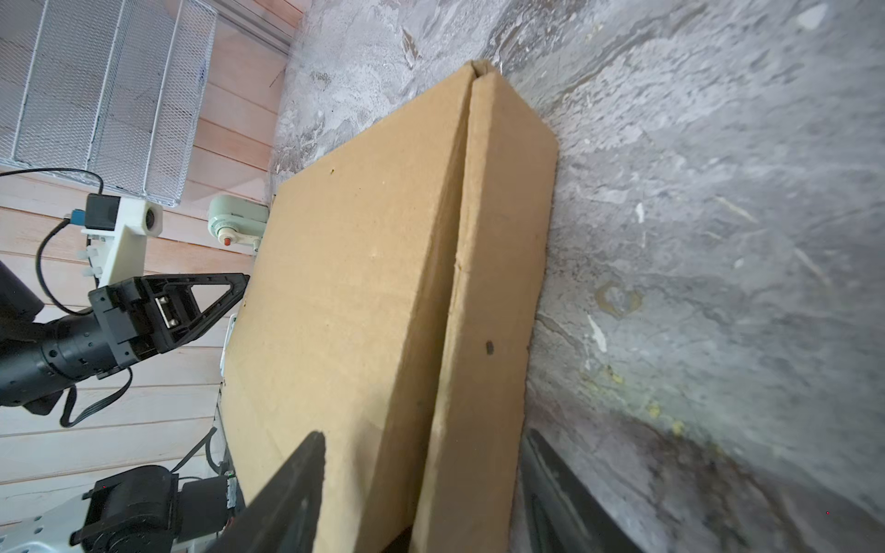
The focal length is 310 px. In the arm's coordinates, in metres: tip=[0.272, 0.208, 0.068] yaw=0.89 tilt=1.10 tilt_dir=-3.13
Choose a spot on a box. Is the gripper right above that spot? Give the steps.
Box: at (348, 340)
Spot straight below the gripper: (426, 445)
Error right in the picture ~ -0.039 m
Error up in the picture ~ 0.033 m
Picture right, in the arm's axes = (cos(yaw), sin(yaw)) = (cos(0.89), sin(0.89)) = (0.629, 0.777)
Picture up, in the arm's axes = (-sin(yaw), cos(yaw)) = (-0.777, 0.629)
Move = error right * picture right + error up * picture up = -0.039 * (0.629, 0.777) + 0.033 * (-0.777, 0.629) = (-0.050, -0.010) m
New position = tip + move = (0.272, 0.208) + (-0.050, -0.010) = (0.222, 0.198) m
Length of the move = sqrt((-0.050)**2 + (-0.010)**2) = 0.051 m
Lined up (within 0.02 m)? 0.051 >= 0.02, so no
